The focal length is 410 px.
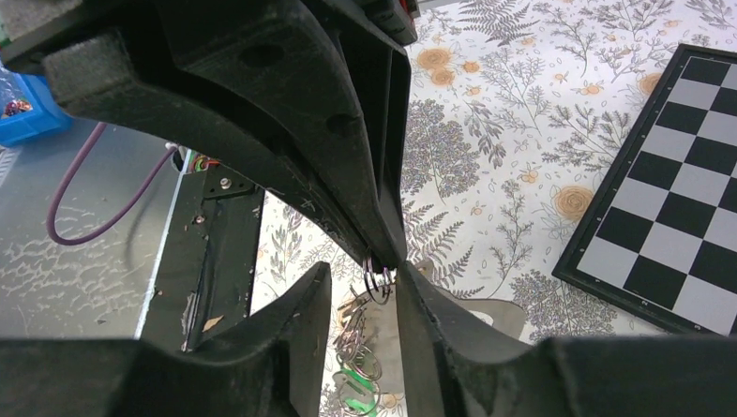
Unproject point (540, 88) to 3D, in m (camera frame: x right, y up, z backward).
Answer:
(0.203, 0.142, -0.482)

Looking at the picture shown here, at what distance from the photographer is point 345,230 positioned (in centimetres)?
13.6

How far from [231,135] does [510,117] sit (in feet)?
1.412

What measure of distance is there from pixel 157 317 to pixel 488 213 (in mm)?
367

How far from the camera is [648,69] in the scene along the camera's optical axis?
0.461 m

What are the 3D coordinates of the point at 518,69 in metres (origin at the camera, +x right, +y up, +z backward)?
(0.186, 0.172, -0.508)

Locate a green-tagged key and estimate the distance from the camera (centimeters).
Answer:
[356,395], 34.3 centimeters

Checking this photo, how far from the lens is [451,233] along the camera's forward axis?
407 mm

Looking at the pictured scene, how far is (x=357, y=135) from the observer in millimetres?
103

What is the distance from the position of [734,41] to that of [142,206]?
730 millimetres

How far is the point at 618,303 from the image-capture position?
1.047ft

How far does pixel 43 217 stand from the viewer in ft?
1.851

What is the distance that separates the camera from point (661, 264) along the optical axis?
32.6 centimetres

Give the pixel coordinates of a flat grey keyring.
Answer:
[473,314]

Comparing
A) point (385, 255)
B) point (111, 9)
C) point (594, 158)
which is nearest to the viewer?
point (111, 9)

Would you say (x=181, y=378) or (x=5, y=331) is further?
(x=5, y=331)

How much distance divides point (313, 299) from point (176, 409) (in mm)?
69

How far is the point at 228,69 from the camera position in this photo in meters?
0.072

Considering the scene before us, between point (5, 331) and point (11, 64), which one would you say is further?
point (5, 331)
